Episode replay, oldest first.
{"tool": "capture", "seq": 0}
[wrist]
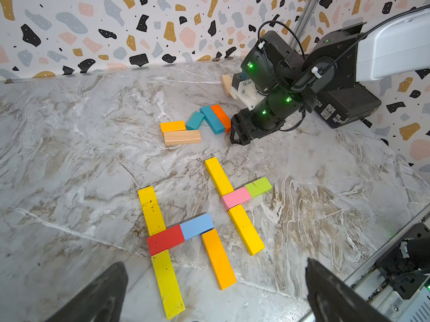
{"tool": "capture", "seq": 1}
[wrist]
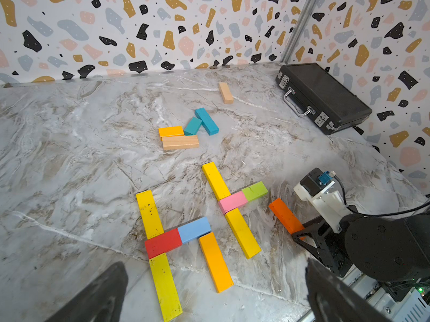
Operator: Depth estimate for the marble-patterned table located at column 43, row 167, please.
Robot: 36.6 cm
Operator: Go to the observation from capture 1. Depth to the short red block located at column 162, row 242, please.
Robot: 31.6 cm
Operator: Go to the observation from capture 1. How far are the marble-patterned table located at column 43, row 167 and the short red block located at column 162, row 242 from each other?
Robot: 28.7 cm
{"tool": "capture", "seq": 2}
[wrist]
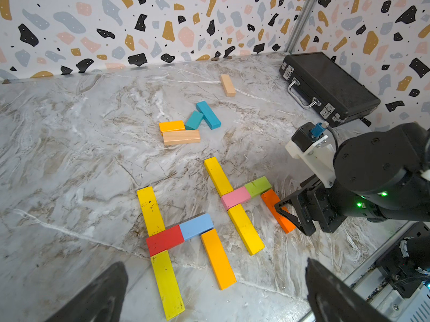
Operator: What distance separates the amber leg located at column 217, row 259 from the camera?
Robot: 30.9 cm
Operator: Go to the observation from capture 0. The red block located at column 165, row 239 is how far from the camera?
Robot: 31.3 cm
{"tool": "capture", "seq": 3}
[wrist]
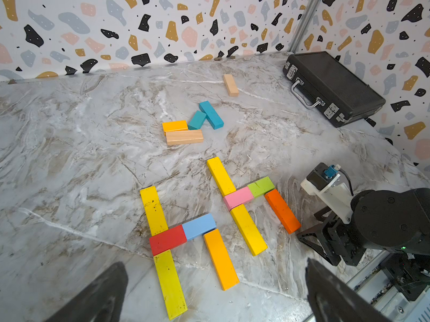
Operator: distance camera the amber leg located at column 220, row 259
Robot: 30.9 cm
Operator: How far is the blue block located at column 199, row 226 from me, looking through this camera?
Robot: 33.4 cm
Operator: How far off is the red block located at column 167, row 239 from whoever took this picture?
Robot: 31.3 cm
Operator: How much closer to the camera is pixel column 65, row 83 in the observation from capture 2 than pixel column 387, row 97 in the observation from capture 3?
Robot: 12.4 cm
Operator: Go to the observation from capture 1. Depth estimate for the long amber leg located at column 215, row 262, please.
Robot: 31.6 cm
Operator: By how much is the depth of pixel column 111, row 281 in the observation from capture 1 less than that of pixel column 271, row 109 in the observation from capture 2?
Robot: 50.4 cm
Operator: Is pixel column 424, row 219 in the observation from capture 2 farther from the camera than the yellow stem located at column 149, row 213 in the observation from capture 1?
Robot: no
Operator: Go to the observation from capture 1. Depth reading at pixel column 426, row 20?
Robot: 51.0 cm
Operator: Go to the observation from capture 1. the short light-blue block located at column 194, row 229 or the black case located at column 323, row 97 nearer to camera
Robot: the short light-blue block
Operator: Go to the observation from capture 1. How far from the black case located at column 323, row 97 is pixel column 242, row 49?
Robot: 36.6 cm
